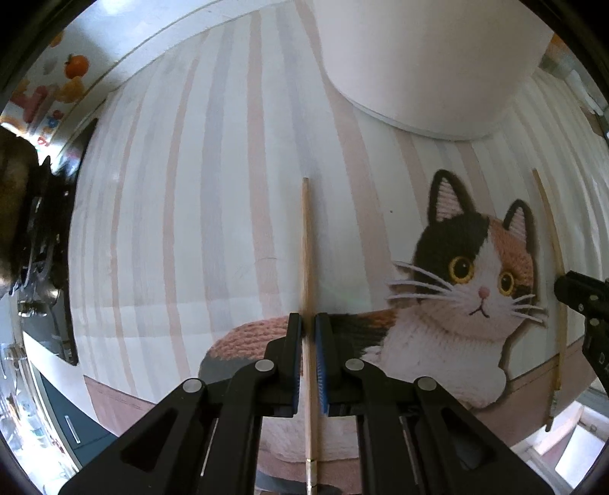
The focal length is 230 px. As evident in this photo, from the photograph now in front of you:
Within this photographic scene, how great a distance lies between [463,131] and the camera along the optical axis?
0.376 ft

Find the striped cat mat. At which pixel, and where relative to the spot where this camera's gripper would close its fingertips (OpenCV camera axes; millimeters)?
(182, 228), offset (-90, -57, 22)

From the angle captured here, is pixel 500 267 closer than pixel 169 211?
Yes

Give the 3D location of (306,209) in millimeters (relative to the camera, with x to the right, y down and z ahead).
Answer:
(0, -29, 138)

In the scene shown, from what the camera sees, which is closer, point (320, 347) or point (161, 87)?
point (320, 347)

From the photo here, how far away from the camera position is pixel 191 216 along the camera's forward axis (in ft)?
0.498

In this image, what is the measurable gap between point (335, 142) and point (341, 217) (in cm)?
5.3

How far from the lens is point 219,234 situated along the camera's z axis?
0.146 m

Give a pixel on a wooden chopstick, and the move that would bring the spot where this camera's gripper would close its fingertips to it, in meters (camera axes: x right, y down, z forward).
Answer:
[306,248], offset (0.000, -0.041, 0.004)

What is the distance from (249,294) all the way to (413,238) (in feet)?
0.343

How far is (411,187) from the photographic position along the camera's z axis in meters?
0.130

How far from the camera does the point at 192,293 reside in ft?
0.477

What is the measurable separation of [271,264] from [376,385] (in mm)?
94

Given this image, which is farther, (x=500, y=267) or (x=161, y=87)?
(x=161, y=87)

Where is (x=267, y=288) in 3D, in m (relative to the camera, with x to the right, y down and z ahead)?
(-0.024, 0.018, 0.138)

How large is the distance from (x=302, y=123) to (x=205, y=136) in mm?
81

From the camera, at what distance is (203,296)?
0.144m

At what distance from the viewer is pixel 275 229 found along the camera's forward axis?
0.141m

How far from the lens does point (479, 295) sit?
4.56 inches

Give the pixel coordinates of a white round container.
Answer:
(426,57)
